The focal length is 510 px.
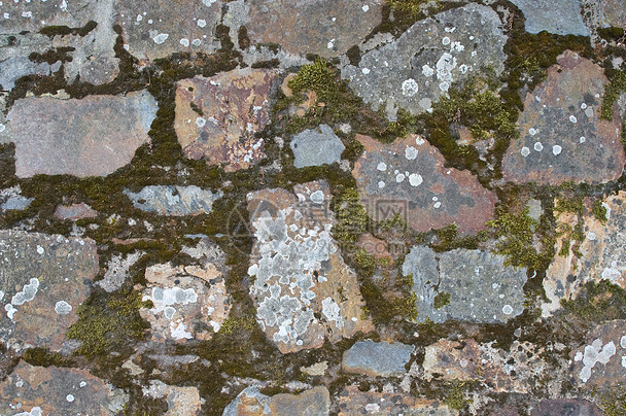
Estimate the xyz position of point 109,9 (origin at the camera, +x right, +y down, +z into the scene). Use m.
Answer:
(-1.07, -1.04, 2.70)

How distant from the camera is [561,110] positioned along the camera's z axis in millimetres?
2695

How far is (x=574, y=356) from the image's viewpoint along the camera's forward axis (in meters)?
2.69

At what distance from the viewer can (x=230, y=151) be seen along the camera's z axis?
2.65 metres

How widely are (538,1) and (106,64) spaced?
2.33 m

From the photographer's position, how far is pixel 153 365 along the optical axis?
2662 mm

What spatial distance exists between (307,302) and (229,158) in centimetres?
86

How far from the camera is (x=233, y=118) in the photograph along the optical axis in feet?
8.73

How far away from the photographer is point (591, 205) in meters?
2.70

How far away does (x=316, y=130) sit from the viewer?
2.67m

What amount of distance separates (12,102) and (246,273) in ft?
4.91

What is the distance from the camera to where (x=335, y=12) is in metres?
2.72

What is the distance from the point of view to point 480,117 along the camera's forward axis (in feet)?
8.83

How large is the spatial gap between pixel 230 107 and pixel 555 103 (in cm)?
172

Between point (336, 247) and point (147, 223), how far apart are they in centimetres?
99

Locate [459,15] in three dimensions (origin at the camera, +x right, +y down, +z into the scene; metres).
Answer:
(0.78, -1.02, 2.73)

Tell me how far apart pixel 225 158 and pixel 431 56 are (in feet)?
3.98

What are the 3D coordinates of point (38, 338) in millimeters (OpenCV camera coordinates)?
(-1439, 684, 2635)
